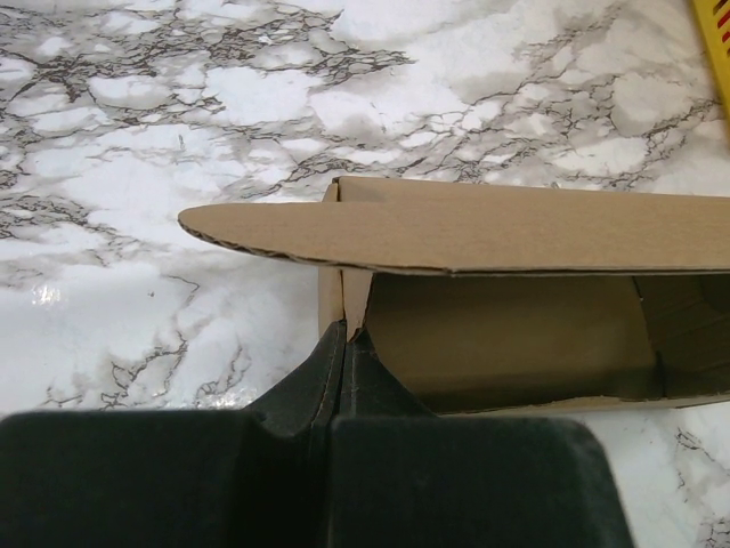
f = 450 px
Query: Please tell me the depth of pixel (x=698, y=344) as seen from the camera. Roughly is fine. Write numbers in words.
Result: Twenty-one centimetres.
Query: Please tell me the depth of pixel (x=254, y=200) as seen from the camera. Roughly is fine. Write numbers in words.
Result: Twenty-three centimetres.
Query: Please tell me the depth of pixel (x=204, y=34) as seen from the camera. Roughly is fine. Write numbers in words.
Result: Twenty-six centimetres.
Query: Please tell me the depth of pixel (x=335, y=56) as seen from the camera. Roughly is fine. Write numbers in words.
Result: Twenty-seven centimetres.
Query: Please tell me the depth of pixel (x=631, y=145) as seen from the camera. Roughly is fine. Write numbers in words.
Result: Twenty-nine centimetres.
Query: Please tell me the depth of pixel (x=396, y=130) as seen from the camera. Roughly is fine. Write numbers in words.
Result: Twenty-six centimetres.
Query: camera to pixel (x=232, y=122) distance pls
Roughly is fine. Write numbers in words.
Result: Twenty-four centimetres.
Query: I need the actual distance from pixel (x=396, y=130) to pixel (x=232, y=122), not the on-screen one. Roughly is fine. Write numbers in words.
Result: Nine centimetres.
